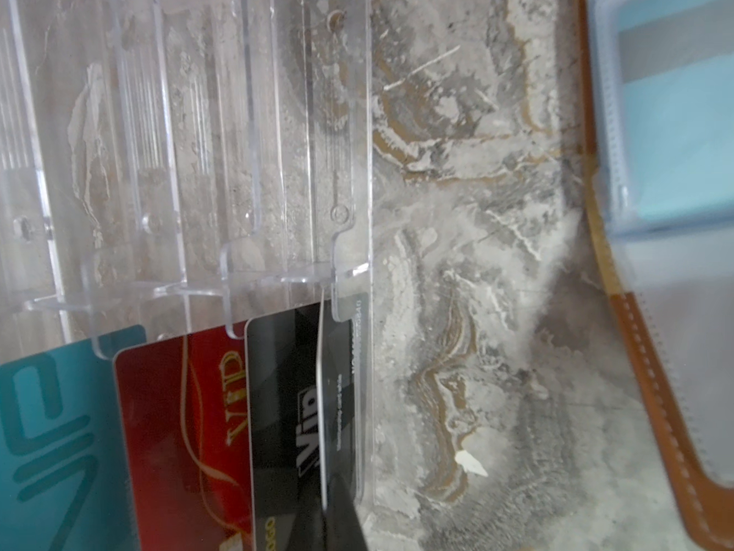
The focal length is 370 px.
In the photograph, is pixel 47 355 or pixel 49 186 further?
pixel 49 186

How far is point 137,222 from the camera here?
0.16 meters

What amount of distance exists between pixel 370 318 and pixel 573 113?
0.299ft

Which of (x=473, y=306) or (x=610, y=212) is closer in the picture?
(x=610, y=212)

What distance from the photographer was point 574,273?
130mm

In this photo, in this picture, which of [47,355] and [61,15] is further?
[61,15]

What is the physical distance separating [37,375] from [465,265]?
132 mm

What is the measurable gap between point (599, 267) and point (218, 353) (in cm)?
11.7

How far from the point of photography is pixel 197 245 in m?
0.16

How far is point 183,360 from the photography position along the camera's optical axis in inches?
3.99

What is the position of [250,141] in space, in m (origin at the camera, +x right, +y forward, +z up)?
(-0.048, 0.146, 0.050)

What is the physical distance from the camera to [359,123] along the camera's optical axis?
0.445ft

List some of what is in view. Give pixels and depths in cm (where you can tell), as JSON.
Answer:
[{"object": "thin dark card", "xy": [325, 402]}, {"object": "pale blue credit card", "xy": [733, 116], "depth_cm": 10.7}, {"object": "clear acrylic rack", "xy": [150, 116]}]

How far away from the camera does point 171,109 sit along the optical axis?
151 mm

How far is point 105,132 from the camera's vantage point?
0.526 feet

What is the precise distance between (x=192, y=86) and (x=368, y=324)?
0.382 feet

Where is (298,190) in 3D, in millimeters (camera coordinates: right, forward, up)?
(-28, 145, 31)

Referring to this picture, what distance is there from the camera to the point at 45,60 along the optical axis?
161 mm
